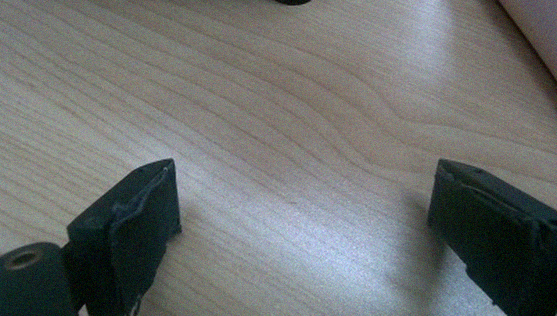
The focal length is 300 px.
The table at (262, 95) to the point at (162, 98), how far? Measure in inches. 1.6 in
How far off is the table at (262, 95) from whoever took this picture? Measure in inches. 4.9 in
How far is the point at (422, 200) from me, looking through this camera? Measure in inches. 4.1 in
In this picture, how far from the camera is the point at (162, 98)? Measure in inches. 4.9 in
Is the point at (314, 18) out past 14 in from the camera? nope
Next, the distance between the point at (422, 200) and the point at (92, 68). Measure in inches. 5.7 in
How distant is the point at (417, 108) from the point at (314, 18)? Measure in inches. 2.6 in
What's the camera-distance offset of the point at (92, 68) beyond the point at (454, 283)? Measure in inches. 1.5 in
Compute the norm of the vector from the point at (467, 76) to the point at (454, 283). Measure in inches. 3.5 in
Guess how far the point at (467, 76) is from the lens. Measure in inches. 5.1 in
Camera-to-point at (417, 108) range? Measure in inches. 4.8 in
